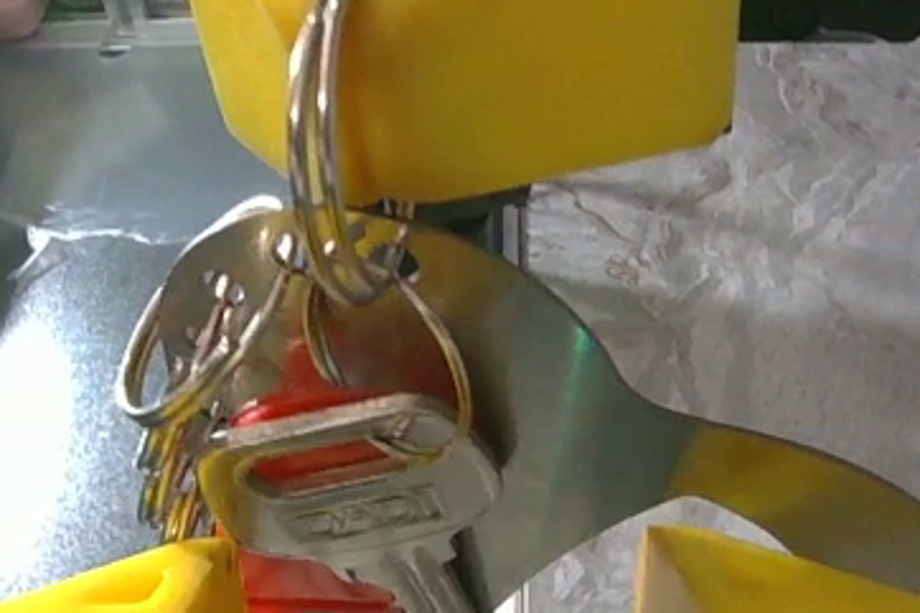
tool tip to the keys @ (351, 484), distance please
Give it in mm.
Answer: 22 millimetres.
